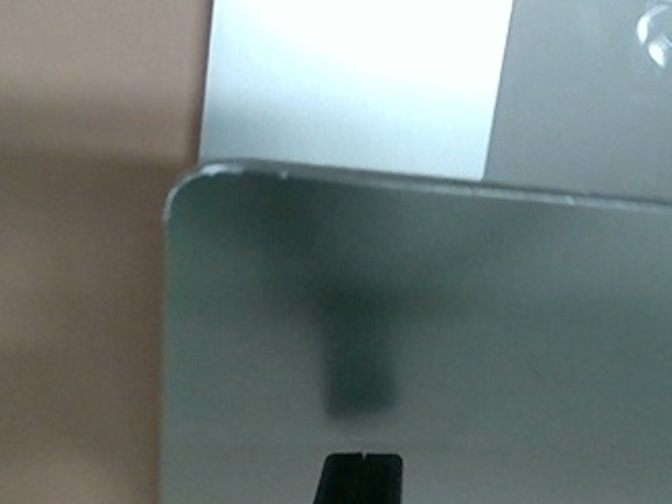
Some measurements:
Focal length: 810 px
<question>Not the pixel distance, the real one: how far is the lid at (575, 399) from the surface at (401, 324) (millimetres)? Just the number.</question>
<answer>52</answer>
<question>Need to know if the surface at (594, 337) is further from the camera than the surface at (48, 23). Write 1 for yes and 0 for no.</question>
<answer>0</answer>
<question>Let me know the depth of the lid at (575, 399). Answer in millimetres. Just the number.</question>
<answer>182</answer>
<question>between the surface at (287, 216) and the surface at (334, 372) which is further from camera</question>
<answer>surface at (334, 372)</answer>
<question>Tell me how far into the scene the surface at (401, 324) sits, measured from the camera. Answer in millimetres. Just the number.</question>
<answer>159</answer>
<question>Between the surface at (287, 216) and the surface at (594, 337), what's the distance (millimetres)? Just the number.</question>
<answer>73</answer>
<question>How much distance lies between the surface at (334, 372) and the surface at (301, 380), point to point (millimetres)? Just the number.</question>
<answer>7</answer>
